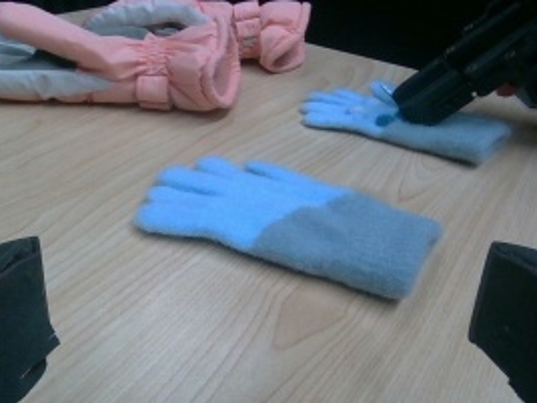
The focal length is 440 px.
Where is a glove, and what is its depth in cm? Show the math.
Location: (305, 225)
Edge pixels: (157, 183), (426, 257)
Apparent size = √((426 - 157)² + (257 - 183)²) = 279 px
Real size ≈ 13.1 cm
Distance = focal length · real size / apparent size = 440 · 13.1 / 279 = 20.7 cm
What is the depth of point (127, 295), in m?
0.17
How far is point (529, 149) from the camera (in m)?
0.30
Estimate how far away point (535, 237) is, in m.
0.22
